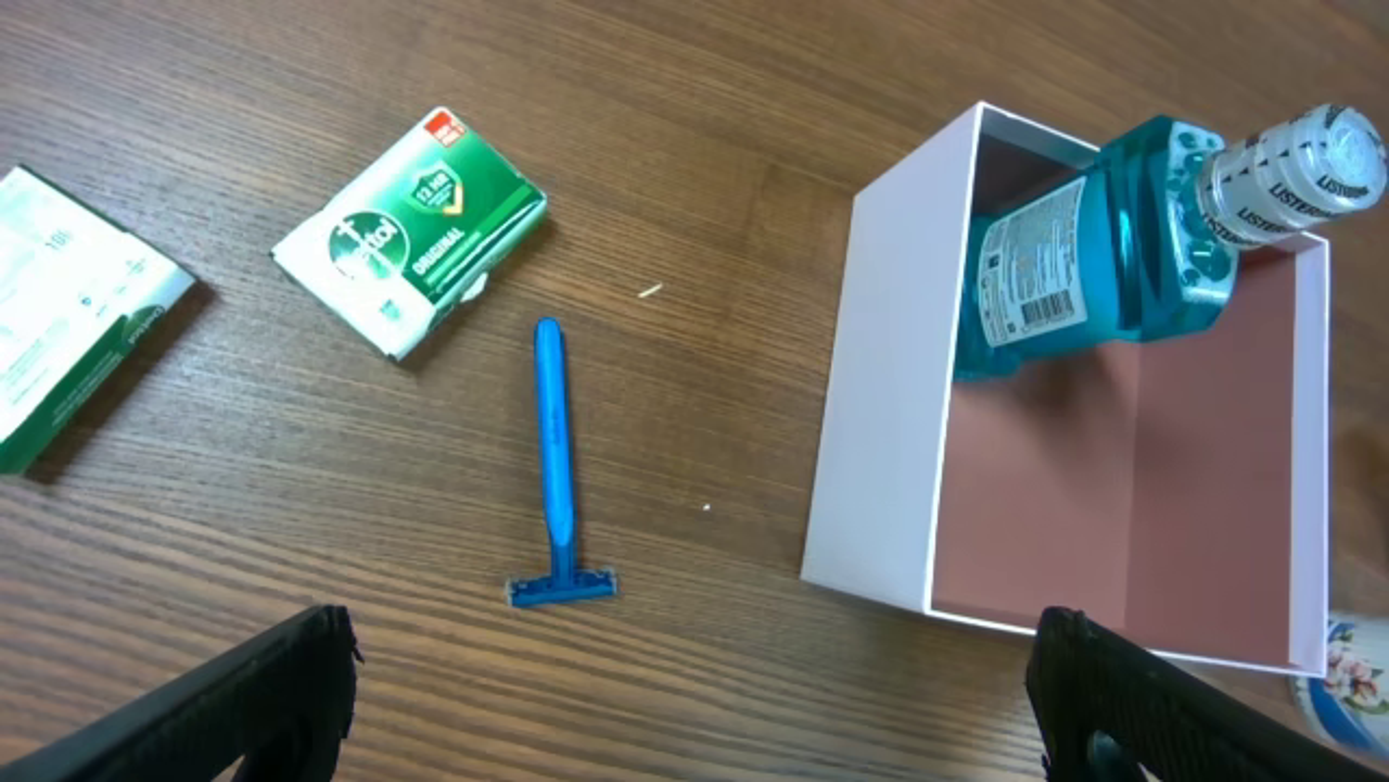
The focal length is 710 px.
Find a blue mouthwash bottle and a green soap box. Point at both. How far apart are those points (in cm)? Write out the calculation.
Blue mouthwash bottle: at (1101, 263), depth ≈ 25.7 cm
Green soap box: at (402, 242), depth ≈ 25.8 cm
Difference across the image ≈ 25.7 cm
Depth difference = 25.8 − 25.7 = 0.1 cm
Distance = √(difference across the image² + depth difference²) = √(25.7² + 0.1²) = 25.7 cm
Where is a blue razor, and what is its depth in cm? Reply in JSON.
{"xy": [571, 585], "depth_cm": 27.7}
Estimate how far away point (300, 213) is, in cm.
27.5
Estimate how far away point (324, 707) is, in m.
0.088
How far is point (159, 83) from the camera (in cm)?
26.7
